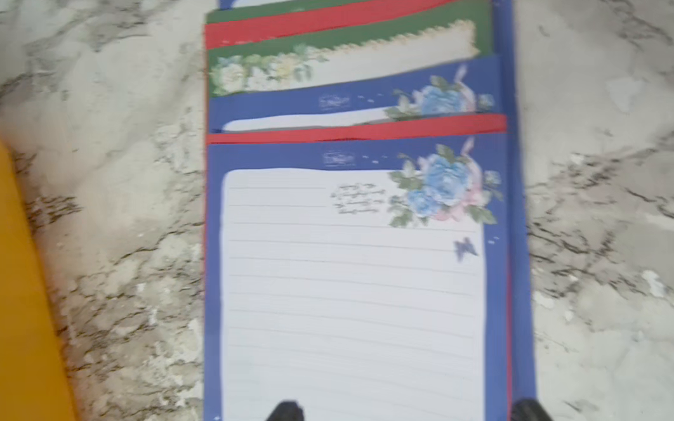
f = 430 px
<question>what depth is the spot at (186, 108) at
Options: 3.4 cm | 6.8 cm | 27.9 cm | 13.8 cm</question>
<answer>27.9 cm</answer>
<question>Estimate the camera's range to the spot at (643, 16).
Options: 5.3 cm | 16.8 cm | 9.4 cm</question>
<answer>16.8 cm</answer>
<question>Seen from the camera, which is farther off, the spot at (453, 399) or the spot at (605, 141)?
Options: the spot at (453, 399) | the spot at (605, 141)</question>
<answer>the spot at (453, 399)</answer>
<question>What depth would a depth sensor at the camera report for the spot at (570, 45)?
Options: 18.1 cm | 3.8 cm | 6.4 cm | 10.8 cm</question>
<answer>18.1 cm</answer>
<question>What distance is the spot at (414, 156) from the camera at?
Options: 21.2 cm | 11.9 cm | 6.7 cm</question>
<answer>21.2 cm</answer>
<question>Find the depth of the spot at (343, 118).
Options: 151.0 cm | 80.7 cm | 43.1 cm | 23.0 cm</question>
<answer>23.0 cm</answer>
